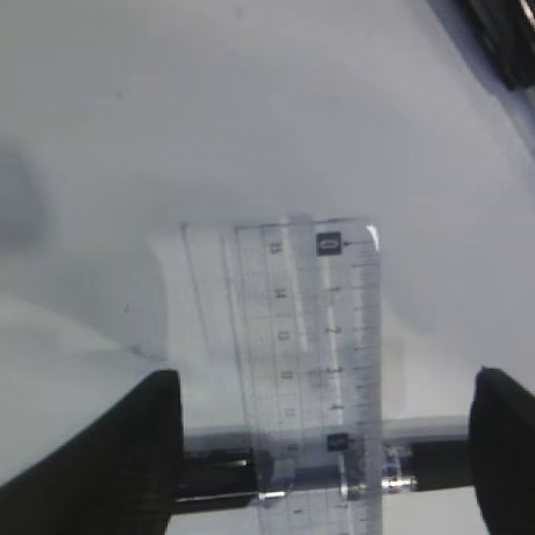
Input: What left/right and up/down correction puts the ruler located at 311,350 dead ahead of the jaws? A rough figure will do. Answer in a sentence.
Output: Shift it 4 millimetres to the left and 1 millimetre up.
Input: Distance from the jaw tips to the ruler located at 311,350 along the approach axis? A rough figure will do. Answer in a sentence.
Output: It's 23 millimetres.
